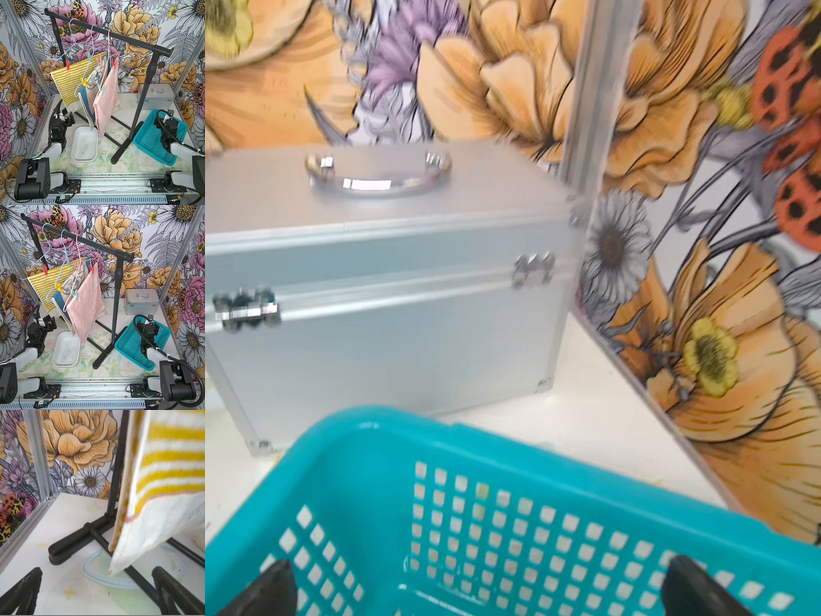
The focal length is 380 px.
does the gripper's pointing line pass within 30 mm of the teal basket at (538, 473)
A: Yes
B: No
B
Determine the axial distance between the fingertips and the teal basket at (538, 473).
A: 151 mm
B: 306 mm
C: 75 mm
C
